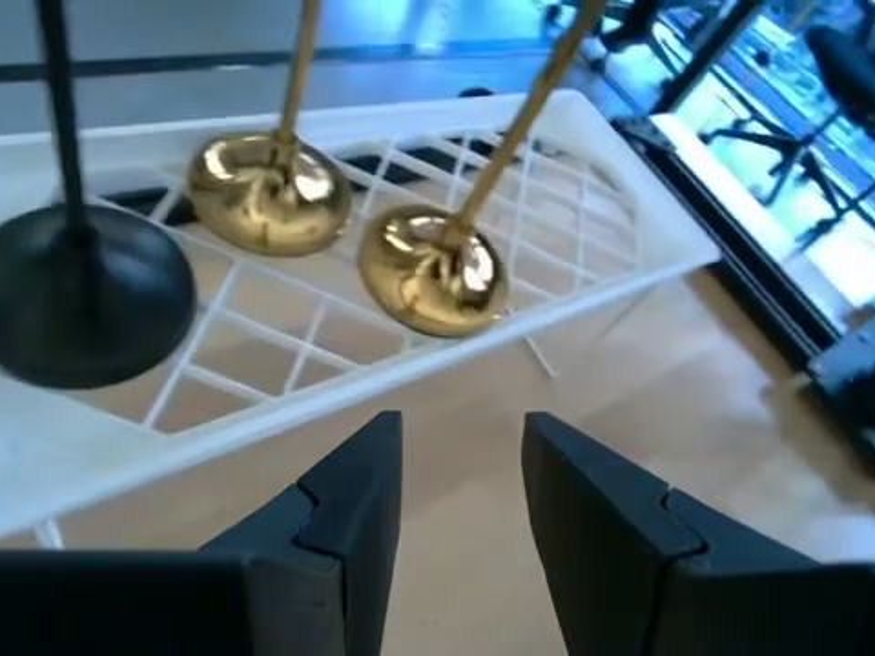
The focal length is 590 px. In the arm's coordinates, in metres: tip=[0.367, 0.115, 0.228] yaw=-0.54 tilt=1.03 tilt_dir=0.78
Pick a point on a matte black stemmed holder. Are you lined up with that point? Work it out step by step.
Matte black stemmed holder: at (73, 290)
Going straight down, the gripper lands at: (244, 638)
Gap right in the image ≈ -0.088 m
Gap up in the image ≈ 0.063 m
Image right, in the arm's axes = (cos(yaw), sin(yaw)) = (cos(-0.54), sin(-0.54)) = (0.858, -0.514)
Image up, in the arm's axes = (-sin(yaw), cos(yaw)) = (0.514, 0.858)
Move = gap right × image right + gap up × image up = -0.088 × (0.858, -0.514) + 0.063 × (0.514, 0.858) = (-0.043, 0.099) m
Target = tip + move = (0.367, 0.115) + (-0.043, 0.099) = (0.324, 0.214) m
Distance to move = √((-0.043)² + 0.099²) = 0.108 m
Lined up (within 0.02 m)? 0.108 ≥ 0.02, so no
